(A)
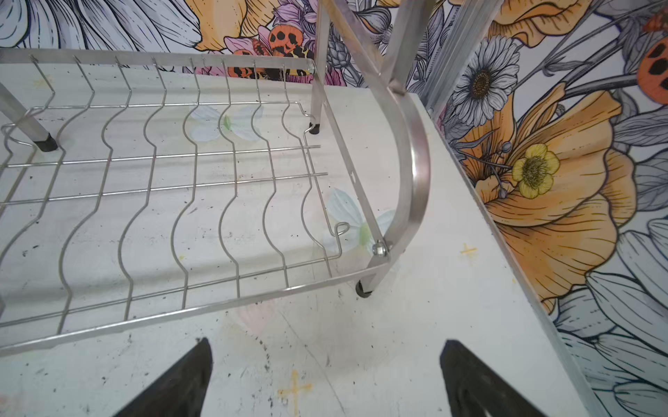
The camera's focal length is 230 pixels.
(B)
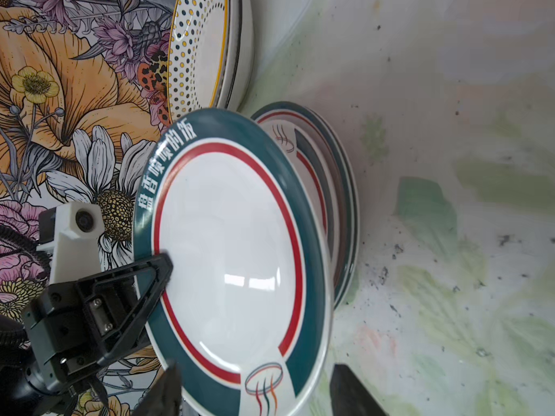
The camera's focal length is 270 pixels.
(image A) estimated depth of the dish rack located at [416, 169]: 123 millimetres
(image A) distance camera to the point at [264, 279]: 221 millimetres
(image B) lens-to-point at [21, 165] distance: 456 millimetres
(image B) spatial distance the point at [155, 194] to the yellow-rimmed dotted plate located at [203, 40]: 269 millimetres
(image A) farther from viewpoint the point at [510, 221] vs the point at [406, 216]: The point at [510, 221]
